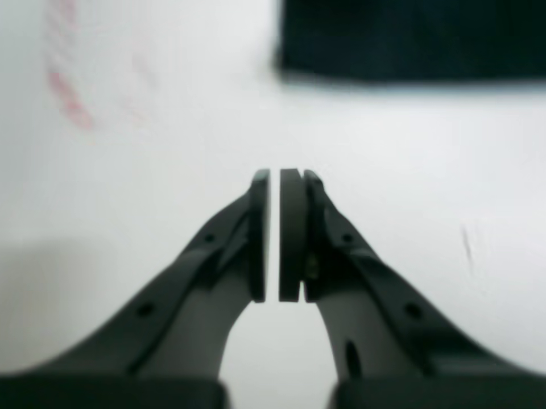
I want the one farther from the camera, the surface at x=311, y=117 or the surface at x=32, y=116.
surface at x=32, y=116
Kindly provide the distance between the t-shirt at x=454, y=39 and the surface at x=202, y=209. In mm, please. No need to be exact. Just the number.
234
Is the distance from the camera to the surface at x=399, y=33 smaller than the distance from the camera to the surface at x=61, y=37? Answer yes or no.
yes
Not the pixel distance, the real one: how far is the surface at x=61, y=37 from the surface at x=337, y=165 in mm? No need to be exact. Just the number.
277
From the camera, how far is the t-shirt at x=454, y=39 in mm? No need to be exact. Just the number.
234
